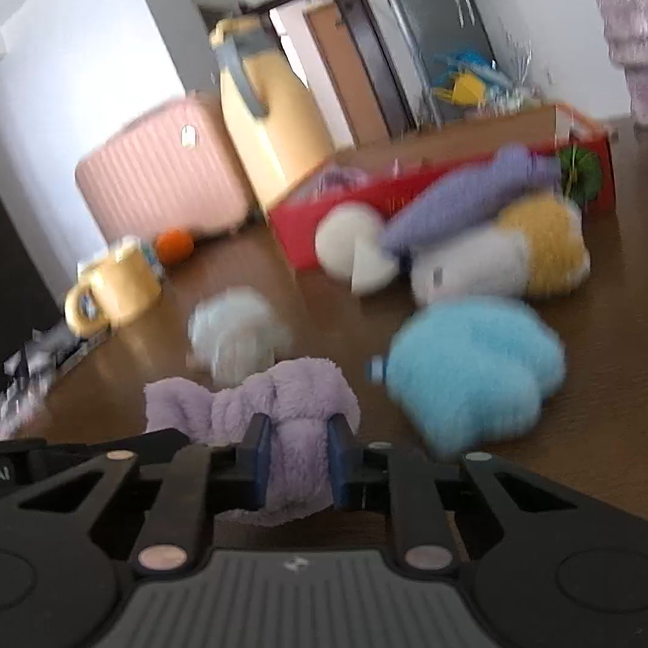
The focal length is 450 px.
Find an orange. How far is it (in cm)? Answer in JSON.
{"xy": [174, 246], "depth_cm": 69.6}
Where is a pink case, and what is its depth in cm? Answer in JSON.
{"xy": [163, 171], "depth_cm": 70.6}
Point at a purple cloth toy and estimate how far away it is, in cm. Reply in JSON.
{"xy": [474, 190], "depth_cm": 27.4}
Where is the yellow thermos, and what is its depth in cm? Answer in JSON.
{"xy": [273, 117], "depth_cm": 58.6}
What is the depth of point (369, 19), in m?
3.970
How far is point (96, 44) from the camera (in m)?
2.578
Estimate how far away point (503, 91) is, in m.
1.979
